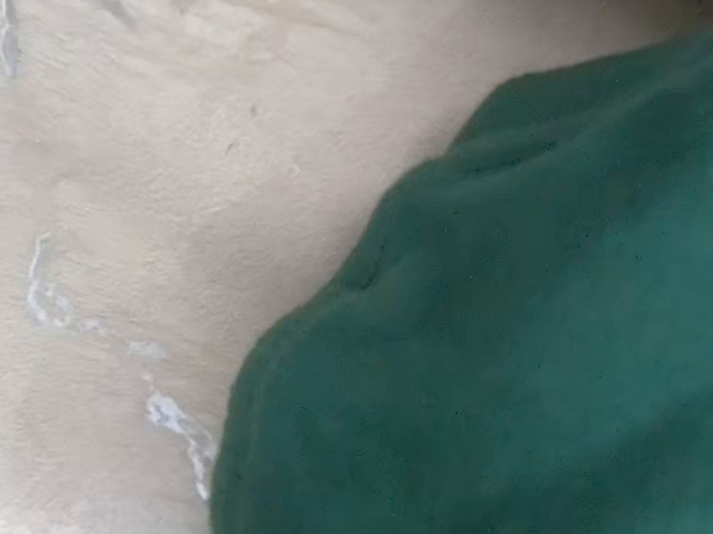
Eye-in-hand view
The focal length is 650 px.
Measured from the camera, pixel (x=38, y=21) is 13.3 centimeters away.
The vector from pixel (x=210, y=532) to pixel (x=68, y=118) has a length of 8.6 centimeters.
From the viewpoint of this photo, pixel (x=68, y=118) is 13.2 centimeters away.
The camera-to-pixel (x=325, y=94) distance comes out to 13.7 centimeters.
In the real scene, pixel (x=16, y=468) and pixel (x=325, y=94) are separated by 9.7 centimeters, point to point.
